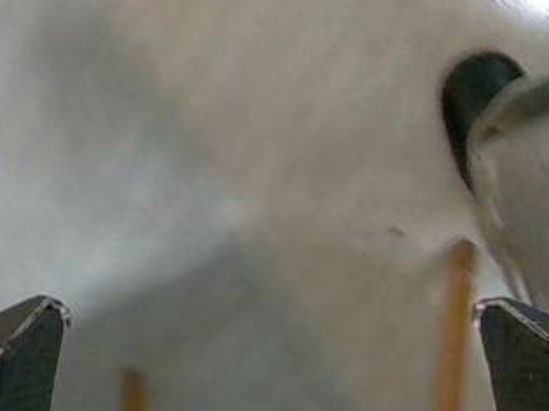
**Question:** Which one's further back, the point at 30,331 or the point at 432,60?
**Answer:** point at 432,60

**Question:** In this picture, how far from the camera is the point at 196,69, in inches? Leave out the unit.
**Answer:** 22.6

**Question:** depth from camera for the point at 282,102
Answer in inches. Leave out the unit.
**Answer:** 22.6

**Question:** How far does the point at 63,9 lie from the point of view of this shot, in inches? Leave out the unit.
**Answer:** 22.6

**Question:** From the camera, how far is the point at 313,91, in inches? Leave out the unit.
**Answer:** 22.4

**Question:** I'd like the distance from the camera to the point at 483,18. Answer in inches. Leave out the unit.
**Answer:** 20.9

